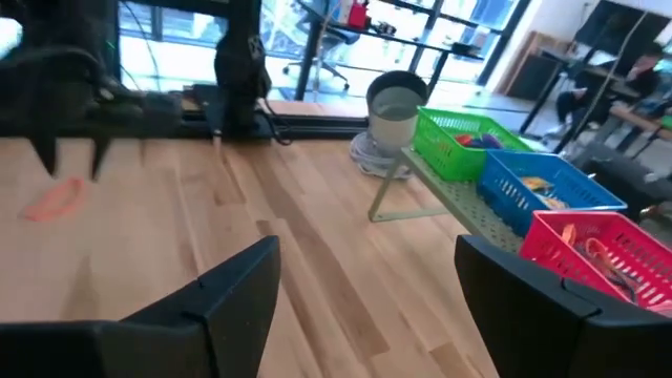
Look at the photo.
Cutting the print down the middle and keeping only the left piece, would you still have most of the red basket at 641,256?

no

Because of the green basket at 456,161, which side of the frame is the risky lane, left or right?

right

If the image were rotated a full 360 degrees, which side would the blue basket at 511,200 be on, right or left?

right

